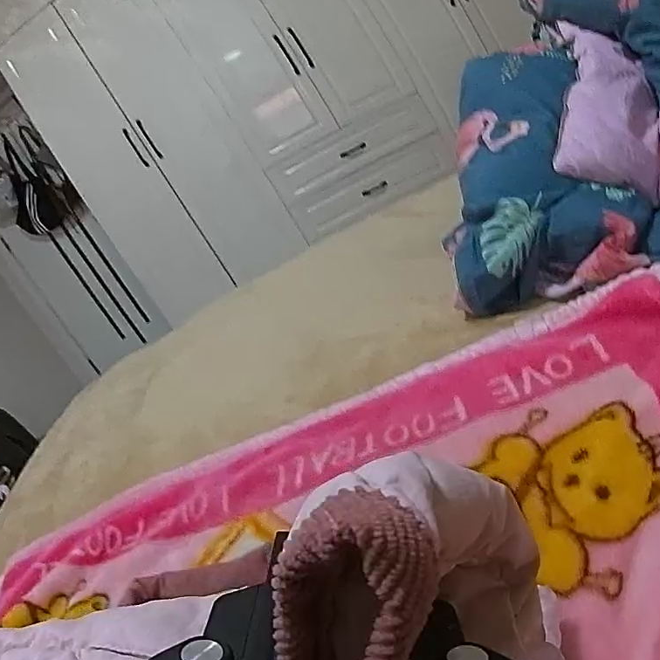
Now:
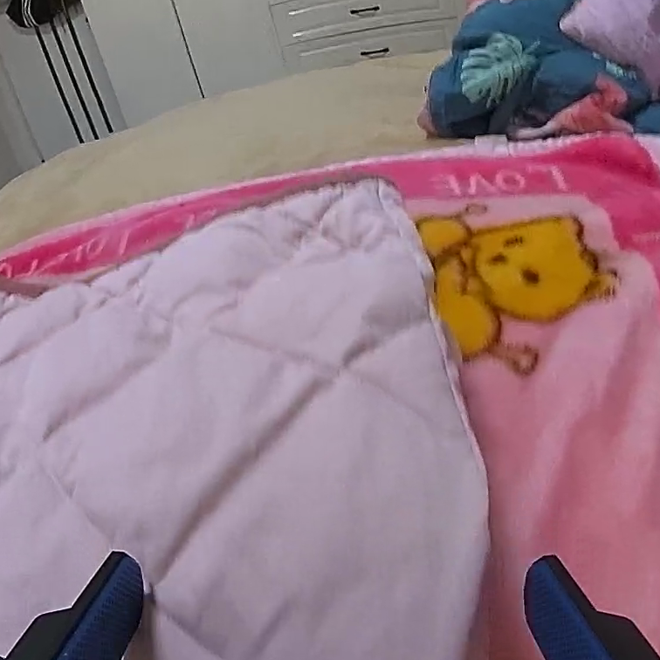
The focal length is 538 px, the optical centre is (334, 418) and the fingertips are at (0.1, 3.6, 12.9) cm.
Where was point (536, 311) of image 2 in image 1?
[613, 530]
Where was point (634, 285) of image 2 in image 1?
out of view
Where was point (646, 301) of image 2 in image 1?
out of view
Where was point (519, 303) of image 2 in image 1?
[598, 525]
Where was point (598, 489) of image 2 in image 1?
out of view
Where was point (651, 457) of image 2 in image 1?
out of view
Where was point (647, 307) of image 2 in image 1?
out of view
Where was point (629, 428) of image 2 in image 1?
out of view
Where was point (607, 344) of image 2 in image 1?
out of view
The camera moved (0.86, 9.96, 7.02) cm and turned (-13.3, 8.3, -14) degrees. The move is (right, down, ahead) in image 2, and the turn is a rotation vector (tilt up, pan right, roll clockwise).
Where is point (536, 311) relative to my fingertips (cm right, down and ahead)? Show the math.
Same point in image 1: (613, 530)
Lens distortion: too large to triangulate
Depth: about 30.2 cm
Right of the camera: about 12.1 cm
Down from the camera: about -6.5 cm
From the fingertips = (right, down, depth) - fingertips = (12.1, -6.5, 30.2) - (0.1, 3.6, 12.9) = (12.0, -10.1, 17.3) cm
Between the fingers? no
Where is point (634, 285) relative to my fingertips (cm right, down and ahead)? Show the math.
Same point in image 1: out of view, so can't triangulate
Depth: about 28.2 cm
Right of the camera: about 18.2 cm
Down from the camera: about -8.1 cm
From the fingertips = (right, down, depth) - fingertips = (18.2, -8.1, 28.2) - (0.1, 3.6, 12.9) = (18.1, -11.7, 15.3) cm
Between the fingers? no
